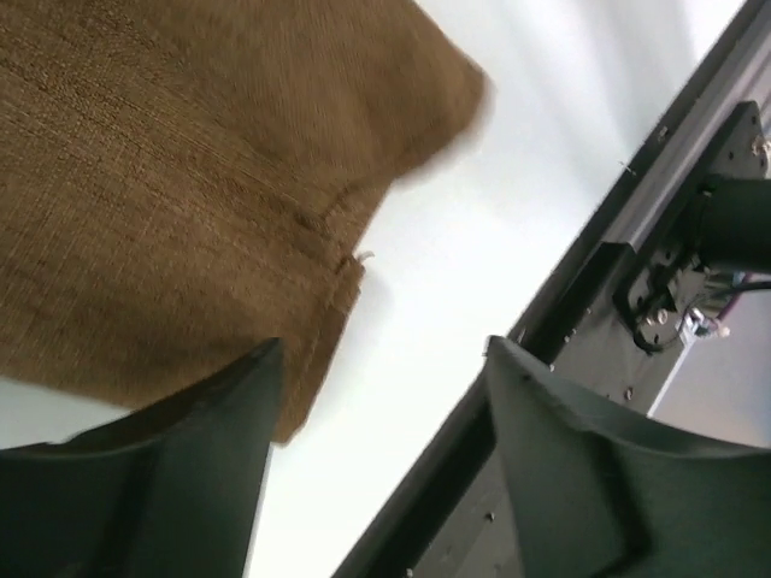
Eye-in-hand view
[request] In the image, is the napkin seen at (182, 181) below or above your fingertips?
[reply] above
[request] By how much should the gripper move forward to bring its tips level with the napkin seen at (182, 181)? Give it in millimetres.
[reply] 34 mm
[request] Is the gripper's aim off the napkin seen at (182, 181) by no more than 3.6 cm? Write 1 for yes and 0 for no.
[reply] 0
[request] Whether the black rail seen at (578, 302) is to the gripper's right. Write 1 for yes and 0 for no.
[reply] 1
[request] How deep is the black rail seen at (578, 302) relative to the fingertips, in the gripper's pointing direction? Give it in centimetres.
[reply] 9.1 cm
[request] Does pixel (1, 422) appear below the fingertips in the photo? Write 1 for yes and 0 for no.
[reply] 1
